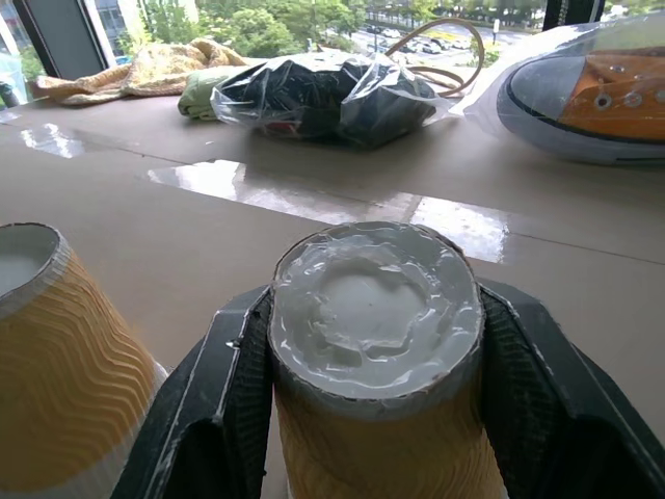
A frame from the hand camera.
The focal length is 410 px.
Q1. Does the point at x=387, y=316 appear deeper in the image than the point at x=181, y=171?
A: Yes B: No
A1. B

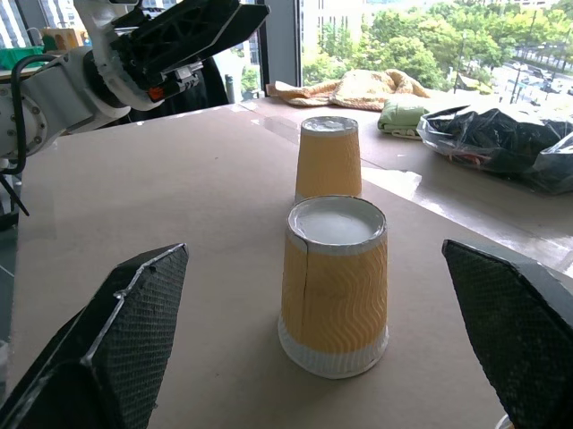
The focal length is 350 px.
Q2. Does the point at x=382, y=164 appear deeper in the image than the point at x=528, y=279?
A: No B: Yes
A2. B

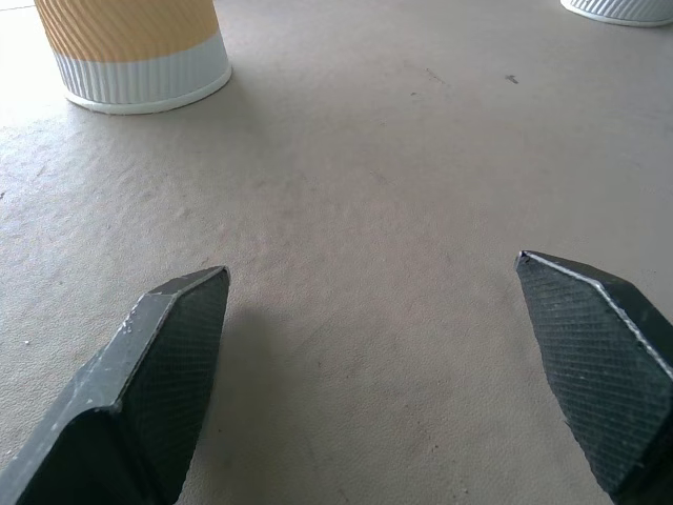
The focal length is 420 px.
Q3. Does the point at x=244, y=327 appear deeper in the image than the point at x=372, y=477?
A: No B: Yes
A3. B

